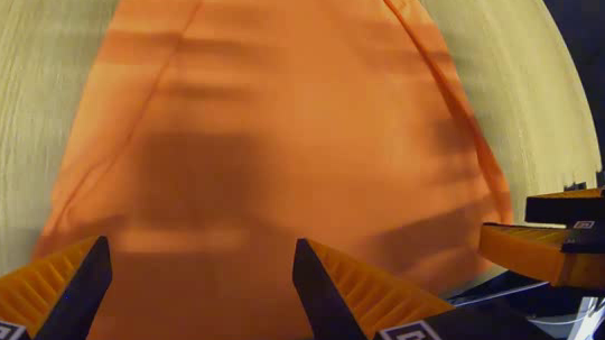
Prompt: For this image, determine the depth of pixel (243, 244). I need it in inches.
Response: About 8.7 in

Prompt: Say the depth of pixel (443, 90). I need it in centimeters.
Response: About 32.3 cm

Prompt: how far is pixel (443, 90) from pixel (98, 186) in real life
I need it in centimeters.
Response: About 30.7 cm

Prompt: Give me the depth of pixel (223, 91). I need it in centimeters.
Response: About 23.4 cm

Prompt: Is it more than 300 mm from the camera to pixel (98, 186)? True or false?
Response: False

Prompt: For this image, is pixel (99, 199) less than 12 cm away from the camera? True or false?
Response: False

